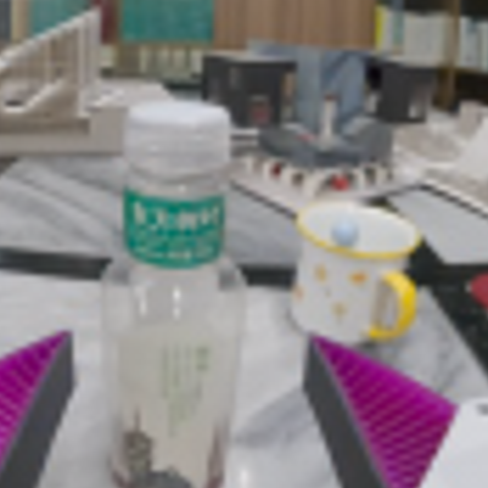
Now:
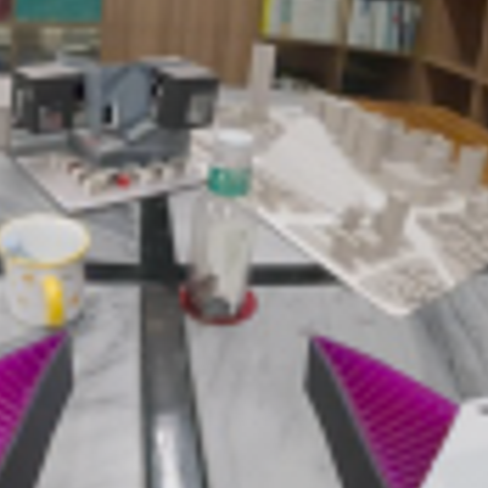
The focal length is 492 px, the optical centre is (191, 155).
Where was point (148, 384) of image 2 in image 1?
out of view
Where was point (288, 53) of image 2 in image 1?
hidden
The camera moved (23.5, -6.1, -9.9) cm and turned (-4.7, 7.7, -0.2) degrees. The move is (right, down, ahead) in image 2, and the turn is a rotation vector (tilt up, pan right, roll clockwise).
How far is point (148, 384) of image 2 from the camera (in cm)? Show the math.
Same point in image 1: out of view, so can't triangulate
Depth ~ 42.6 cm
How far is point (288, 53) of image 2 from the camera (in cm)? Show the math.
Same point in image 1: hidden, so can't triangulate
Depth ~ 262.5 cm
